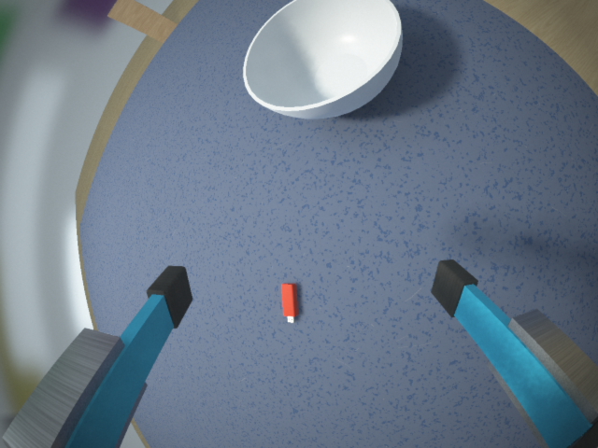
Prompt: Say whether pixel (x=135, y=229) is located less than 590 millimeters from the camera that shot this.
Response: Yes

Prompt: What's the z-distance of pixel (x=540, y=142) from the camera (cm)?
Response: 12.7

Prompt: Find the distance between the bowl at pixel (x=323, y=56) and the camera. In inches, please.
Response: 8.9

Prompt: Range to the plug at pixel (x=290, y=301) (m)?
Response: 0.228

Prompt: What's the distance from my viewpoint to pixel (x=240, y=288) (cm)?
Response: 27.1

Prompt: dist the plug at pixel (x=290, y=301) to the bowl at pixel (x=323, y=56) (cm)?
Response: 25.9

